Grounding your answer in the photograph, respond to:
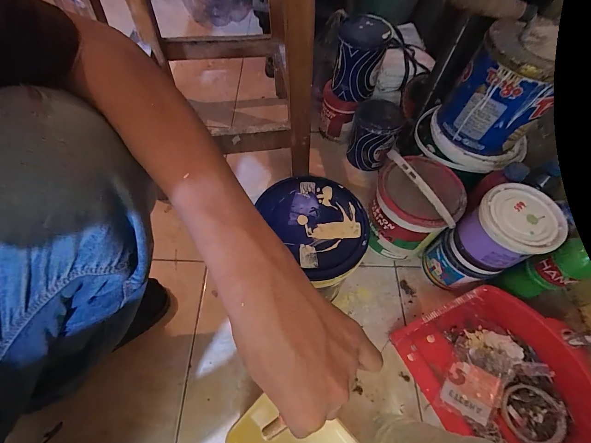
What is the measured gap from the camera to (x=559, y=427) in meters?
0.449

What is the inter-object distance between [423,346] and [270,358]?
1.474 feet

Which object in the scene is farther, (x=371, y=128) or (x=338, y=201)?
(x=371, y=128)

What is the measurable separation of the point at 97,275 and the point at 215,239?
0.374ft

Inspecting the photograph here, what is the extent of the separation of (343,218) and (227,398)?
0.354m

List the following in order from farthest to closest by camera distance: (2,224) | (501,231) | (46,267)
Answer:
(501,231) > (46,267) > (2,224)

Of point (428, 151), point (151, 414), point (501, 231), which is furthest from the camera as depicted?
point (428, 151)

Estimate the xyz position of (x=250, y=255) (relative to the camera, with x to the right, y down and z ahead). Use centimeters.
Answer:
(-3.0, 2.3, 19.1)

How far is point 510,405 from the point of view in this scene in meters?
0.491

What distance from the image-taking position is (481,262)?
474mm

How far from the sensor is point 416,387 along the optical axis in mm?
499

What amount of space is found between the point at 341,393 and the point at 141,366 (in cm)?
45.0

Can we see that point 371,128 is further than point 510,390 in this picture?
Yes

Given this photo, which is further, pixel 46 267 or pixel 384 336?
pixel 384 336

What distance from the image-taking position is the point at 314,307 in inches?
7.63

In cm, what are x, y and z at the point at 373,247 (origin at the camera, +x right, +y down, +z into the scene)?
(16.5, 5.6, 61.3)

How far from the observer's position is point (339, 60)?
603mm

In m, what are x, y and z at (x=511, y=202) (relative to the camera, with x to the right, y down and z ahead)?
(0.319, -0.028, 0.429)

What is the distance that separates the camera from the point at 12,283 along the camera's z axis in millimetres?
207

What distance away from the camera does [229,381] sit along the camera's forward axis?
0.493 metres

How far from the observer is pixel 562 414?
455mm

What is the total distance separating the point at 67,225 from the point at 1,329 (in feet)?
0.354

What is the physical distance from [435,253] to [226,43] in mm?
691
